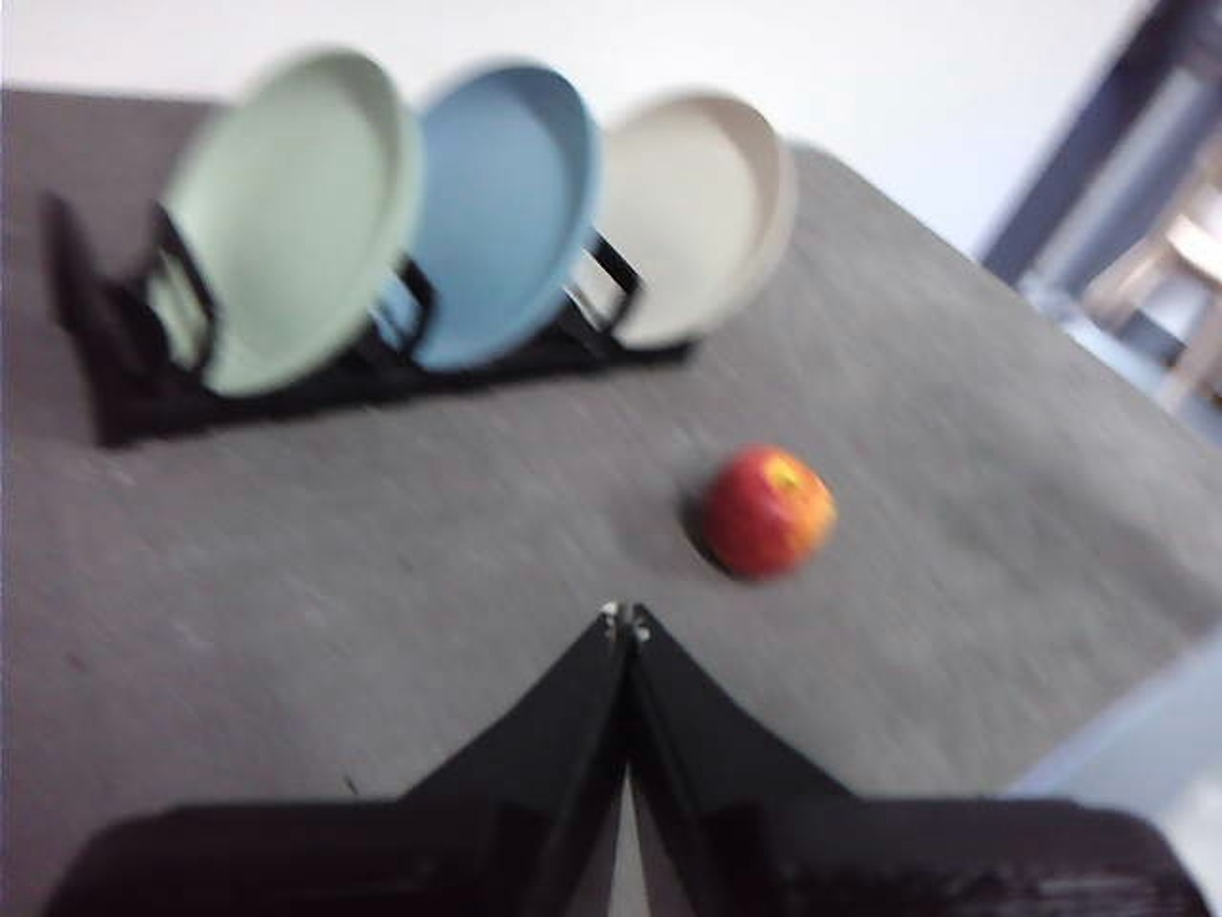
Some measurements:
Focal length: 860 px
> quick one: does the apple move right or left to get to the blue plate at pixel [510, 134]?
Left.
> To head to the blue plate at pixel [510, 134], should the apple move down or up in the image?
Up.
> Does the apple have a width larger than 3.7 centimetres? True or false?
True.
